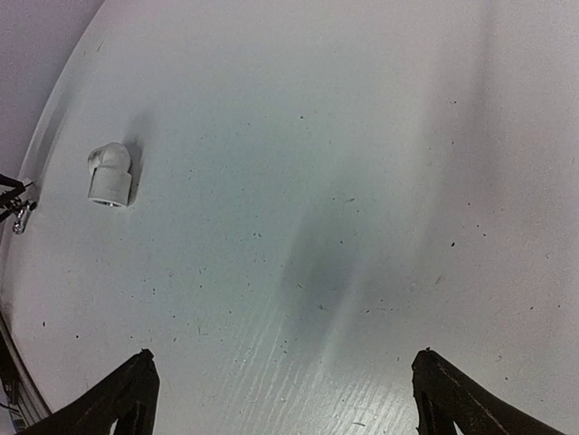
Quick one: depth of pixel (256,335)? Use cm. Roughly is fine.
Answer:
It's about 18 centimeters away.
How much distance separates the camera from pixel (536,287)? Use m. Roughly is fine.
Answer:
I'd say 0.12 meters.
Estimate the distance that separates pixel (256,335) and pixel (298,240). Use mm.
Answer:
Estimated: 65 millimeters.
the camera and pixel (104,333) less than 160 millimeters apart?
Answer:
No.
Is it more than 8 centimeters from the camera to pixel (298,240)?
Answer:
Yes.
